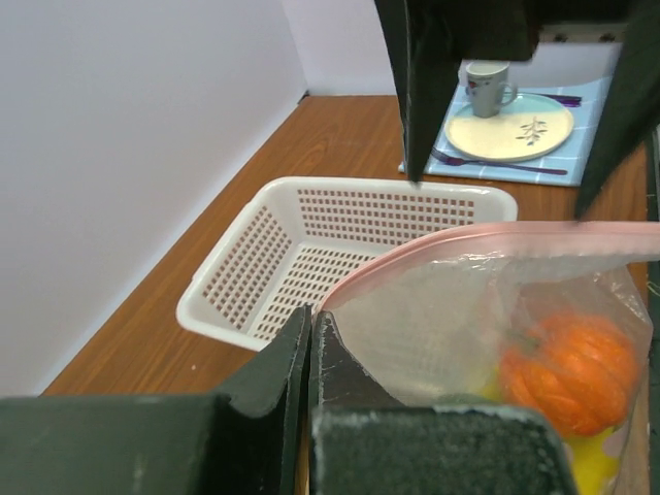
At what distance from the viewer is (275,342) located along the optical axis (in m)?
0.108

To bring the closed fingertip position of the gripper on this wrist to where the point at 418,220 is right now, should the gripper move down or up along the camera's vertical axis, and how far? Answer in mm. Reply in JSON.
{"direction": "up", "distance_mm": 65}

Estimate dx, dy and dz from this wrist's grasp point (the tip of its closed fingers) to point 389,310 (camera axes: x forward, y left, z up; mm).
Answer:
(20, -30, -1)

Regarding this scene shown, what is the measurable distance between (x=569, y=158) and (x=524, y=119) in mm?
130

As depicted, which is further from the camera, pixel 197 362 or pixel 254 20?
pixel 254 20

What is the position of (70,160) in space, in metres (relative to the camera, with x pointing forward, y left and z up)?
(0.559, 0.374, 0.127)

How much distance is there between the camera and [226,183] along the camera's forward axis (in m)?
0.831

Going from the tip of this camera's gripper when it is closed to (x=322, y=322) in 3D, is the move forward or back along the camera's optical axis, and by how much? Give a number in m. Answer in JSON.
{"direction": "back", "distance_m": 0.022}

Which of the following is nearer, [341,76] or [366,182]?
[366,182]

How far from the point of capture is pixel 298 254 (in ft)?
2.044

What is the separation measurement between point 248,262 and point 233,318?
0.255 feet

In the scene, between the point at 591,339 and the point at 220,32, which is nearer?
the point at 591,339

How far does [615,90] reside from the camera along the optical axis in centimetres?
14.7

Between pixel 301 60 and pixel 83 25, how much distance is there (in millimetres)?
553

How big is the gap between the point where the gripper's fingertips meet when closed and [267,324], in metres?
0.412

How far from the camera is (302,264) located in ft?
1.986

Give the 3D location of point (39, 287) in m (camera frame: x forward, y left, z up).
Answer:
(0.549, 0.410, -0.050)

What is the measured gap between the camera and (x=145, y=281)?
67.3 centimetres

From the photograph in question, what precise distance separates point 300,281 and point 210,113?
0.408 meters

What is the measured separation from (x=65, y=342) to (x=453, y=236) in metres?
0.638

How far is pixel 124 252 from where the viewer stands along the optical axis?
0.655 metres

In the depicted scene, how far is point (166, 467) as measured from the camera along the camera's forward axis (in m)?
0.030

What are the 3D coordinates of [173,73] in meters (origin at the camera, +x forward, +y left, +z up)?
(0.685, 0.280, 0.304)

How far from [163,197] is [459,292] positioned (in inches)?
25.65

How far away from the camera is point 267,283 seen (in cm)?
58.0

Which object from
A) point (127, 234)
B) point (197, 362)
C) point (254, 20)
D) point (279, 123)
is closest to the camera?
point (197, 362)

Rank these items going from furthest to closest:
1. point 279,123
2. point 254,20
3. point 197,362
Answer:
1. point 279,123
2. point 254,20
3. point 197,362
